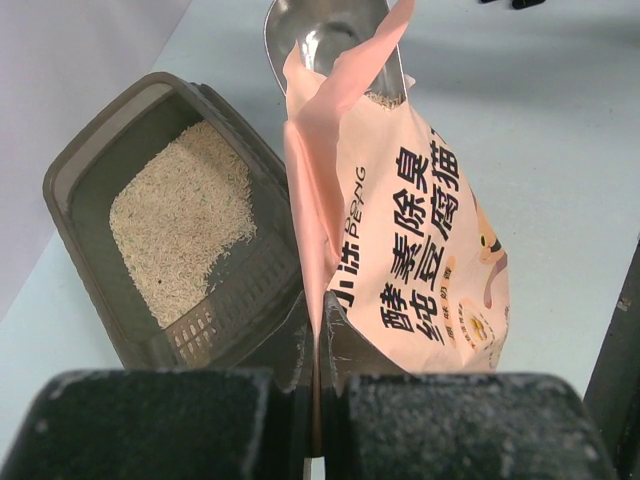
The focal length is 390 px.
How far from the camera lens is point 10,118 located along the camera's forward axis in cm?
50.5

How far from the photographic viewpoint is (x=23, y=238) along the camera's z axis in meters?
0.57

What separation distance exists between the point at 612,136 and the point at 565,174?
0.06m

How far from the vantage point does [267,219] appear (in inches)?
18.65

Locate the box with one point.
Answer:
(75, 165)

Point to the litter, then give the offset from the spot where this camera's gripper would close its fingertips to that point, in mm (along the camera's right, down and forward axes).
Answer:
(180,225), offset (-185, -41, 361)

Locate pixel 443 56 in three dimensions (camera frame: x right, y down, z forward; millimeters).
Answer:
(144, -223, 464)

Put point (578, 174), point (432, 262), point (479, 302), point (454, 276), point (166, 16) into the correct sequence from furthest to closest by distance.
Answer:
point (166, 16) → point (578, 174) → point (479, 302) → point (454, 276) → point (432, 262)

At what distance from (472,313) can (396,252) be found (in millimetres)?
94

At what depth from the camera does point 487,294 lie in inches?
10.44

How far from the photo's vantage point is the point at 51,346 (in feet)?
1.75

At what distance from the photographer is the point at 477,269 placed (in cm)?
25.4

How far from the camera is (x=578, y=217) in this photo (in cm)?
36.4

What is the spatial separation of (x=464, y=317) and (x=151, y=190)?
18.49 inches

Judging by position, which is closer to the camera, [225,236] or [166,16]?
[225,236]

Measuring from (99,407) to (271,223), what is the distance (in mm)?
441

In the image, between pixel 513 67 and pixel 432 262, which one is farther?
pixel 513 67

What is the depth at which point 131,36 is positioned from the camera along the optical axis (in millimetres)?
600

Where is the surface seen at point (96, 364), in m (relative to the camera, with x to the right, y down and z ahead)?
(-0.292, 0.156, 0.498)
